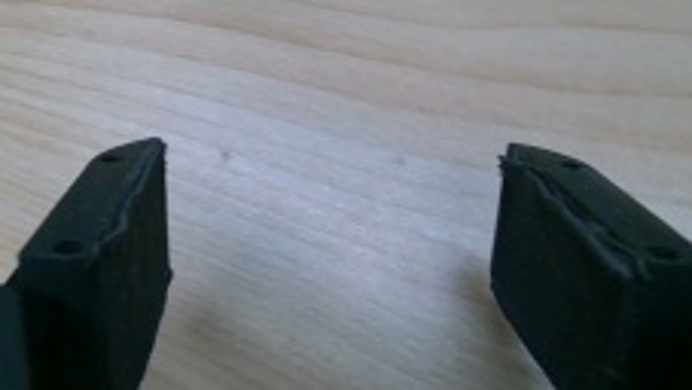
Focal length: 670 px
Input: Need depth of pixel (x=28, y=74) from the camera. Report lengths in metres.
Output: 0.137 metres
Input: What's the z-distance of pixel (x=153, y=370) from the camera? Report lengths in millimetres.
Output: 109 millimetres
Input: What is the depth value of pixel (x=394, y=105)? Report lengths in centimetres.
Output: 13.3 centimetres
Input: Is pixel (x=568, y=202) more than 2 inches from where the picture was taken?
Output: yep
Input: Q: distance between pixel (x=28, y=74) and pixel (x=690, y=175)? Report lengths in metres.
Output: 0.133 metres
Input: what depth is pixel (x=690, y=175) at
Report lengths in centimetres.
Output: 12.6 centimetres
